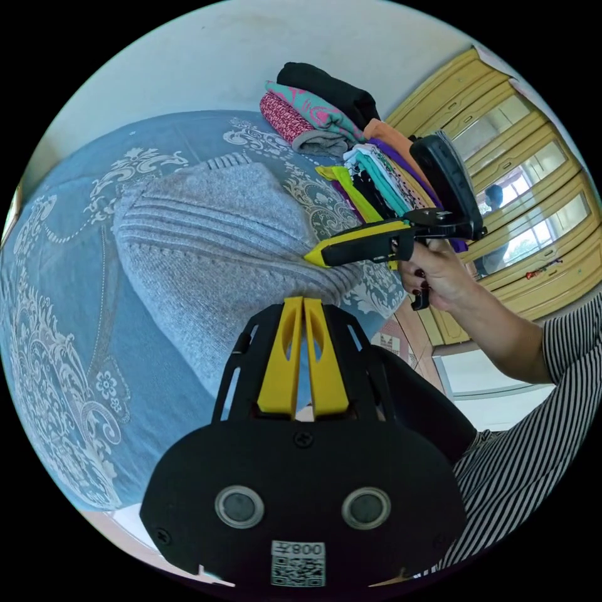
The z-distance from the camera to the spot at pixel column 419, row 174 is 35.2 centimetres.
The spot at pixel column 441, row 415 and the spot at pixel column 174, row 360 sit about 52.4 centimetres from each other.
The camera's distance to the spot at pixel column 169, row 367 comes out to 19.3 centimetres.
The spot at pixel column 441, row 415 lies at roughly 27.5 centimetres from the camera.
The camera sees the spot at pixel column 424, row 394 at a depth of 31.4 centimetres.
